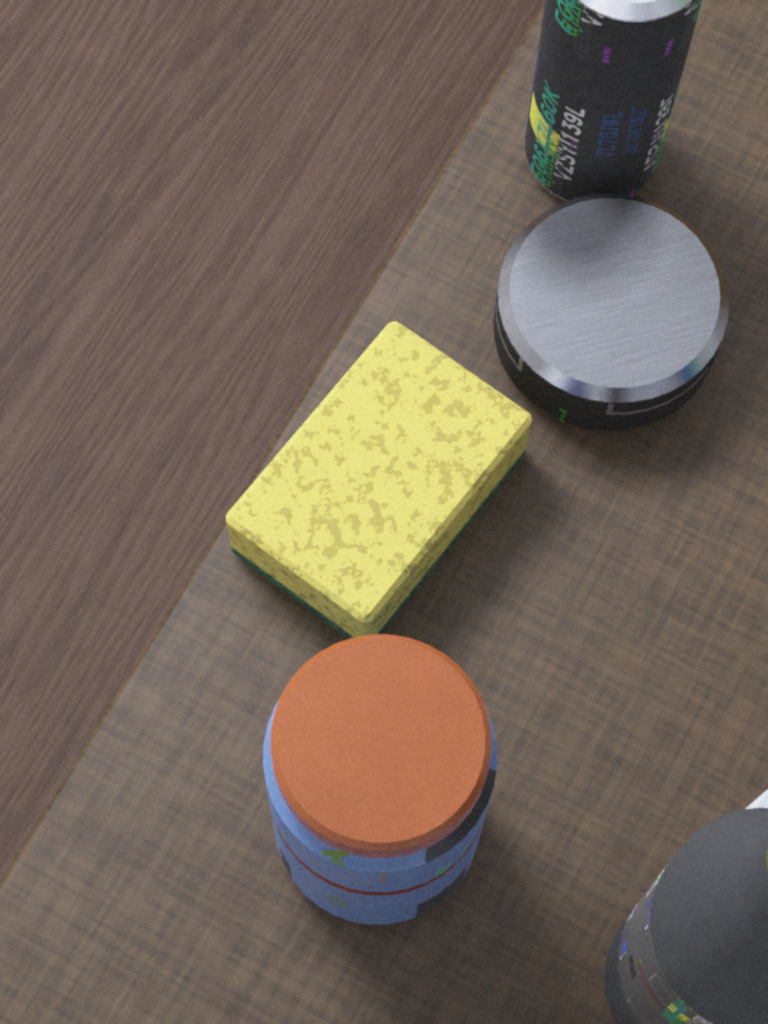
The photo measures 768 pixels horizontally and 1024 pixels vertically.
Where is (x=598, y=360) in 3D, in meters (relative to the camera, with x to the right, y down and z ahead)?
(0.077, -0.055, 0.737)

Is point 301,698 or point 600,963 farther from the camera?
point 600,963

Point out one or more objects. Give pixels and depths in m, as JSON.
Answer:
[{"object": "sponge", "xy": [378, 483], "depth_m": 0.720}, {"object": "jar", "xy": [379, 777], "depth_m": 0.593}]

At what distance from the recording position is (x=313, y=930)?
700 millimetres

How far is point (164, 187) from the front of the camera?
5.008ft

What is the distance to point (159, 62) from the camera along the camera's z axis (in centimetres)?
156.4

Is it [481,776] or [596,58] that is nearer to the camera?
[481,776]

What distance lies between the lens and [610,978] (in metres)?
0.678

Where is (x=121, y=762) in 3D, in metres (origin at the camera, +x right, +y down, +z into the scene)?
(-0.092, 0.088, 0.719)

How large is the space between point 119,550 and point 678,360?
2.467 ft

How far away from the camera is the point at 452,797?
592mm

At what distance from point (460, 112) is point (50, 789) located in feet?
1.945

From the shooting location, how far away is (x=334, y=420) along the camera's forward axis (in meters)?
0.728

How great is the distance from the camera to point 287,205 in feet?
4.995

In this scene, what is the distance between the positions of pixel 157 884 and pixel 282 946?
4.8 cm

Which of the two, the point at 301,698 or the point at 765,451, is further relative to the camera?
the point at 765,451

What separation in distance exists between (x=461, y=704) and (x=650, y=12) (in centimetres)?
24.2

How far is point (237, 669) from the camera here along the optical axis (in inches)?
28.80
